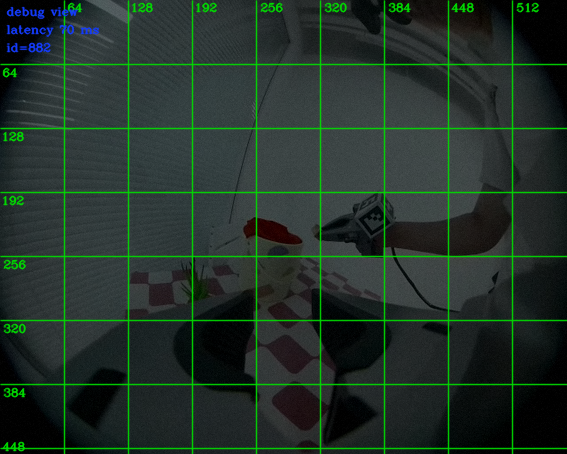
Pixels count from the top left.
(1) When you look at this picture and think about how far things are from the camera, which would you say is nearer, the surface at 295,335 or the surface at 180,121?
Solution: Between the surface at 295,335 and the surface at 180,121, the lens is nearest to the surface at 295,335.
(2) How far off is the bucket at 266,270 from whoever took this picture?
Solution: From the viewpoint of this photo, the bucket at 266,270 is 332 millimetres away.
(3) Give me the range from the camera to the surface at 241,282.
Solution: Along the camera's viewing axis, the surface at 241,282 is 373 millimetres out.
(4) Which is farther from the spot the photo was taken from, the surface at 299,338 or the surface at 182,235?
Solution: Of the surface at 299,338 and the surface at 182,235, the one with the larger depth is the surface at 182,235.
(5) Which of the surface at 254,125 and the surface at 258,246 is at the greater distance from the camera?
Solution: Depth comparison of the surface at 254,125 and the surface at 258,246: the farther is the surface at 254,125.
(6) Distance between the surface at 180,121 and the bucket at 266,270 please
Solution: Between the surface at 180,121 and the bucket at 266,270, the distance is 570 millimetres.
